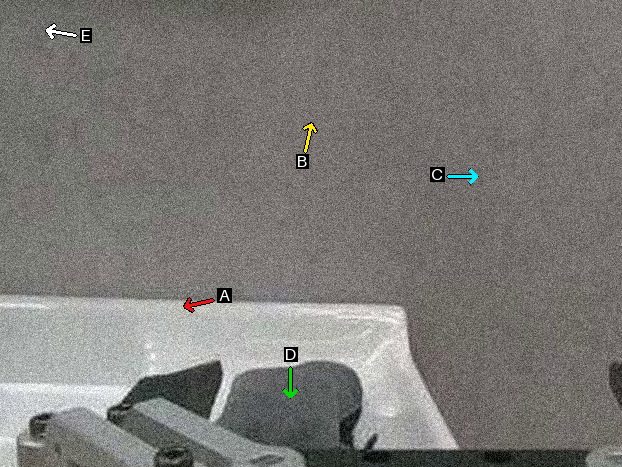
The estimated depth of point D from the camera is 56.1 centimetres.
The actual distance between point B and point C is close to 15.3 centimetres.
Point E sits 66.8 centimetres from the camera.
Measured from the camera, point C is 71.3 centimetres away.
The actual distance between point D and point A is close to 17.1 centimetres.
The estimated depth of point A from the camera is 69.7 centimetres.
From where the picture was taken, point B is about 69.5 centimetres away.
